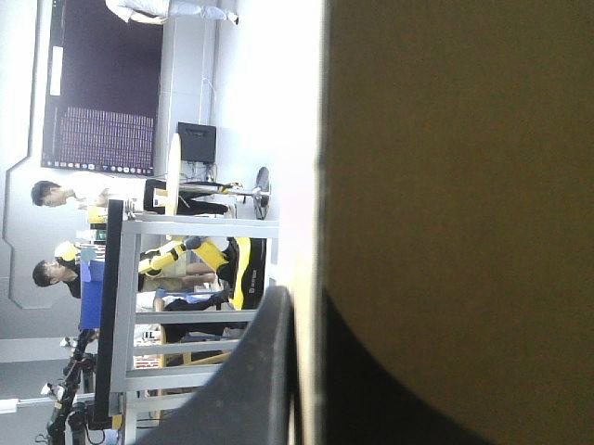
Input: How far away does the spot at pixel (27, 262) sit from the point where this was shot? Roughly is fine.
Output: Along the camera's viewing axis, the spot at pixel (27, 262) is 507 centimeters out.
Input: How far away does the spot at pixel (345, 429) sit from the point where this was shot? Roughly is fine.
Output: Along the camera's viewing axis, the spot at pixel (345, 429) is 6 centimeters out.
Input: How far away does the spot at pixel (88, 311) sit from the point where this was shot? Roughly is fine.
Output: Along the camera's viewing axis, the spot at pixel (88, 311) is 224 centimeters out.
